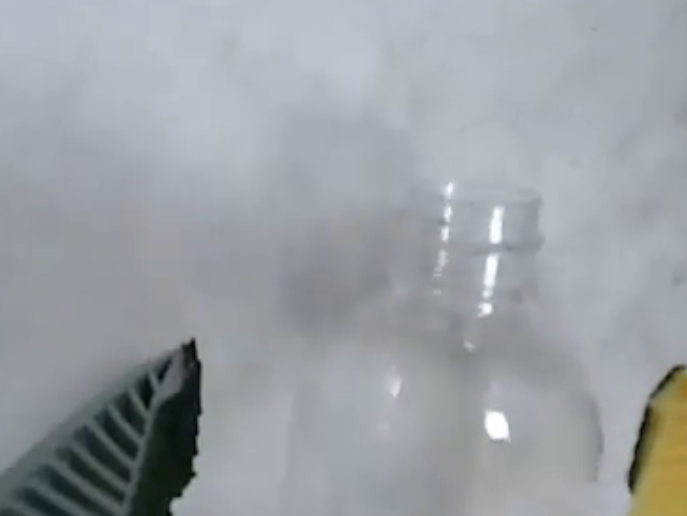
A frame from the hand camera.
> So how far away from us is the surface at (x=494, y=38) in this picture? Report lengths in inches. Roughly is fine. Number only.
5
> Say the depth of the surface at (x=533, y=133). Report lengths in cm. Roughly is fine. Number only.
13
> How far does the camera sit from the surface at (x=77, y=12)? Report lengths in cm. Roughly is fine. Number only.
13
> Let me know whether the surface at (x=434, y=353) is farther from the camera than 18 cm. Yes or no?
No.
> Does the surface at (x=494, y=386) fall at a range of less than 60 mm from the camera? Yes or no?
No.
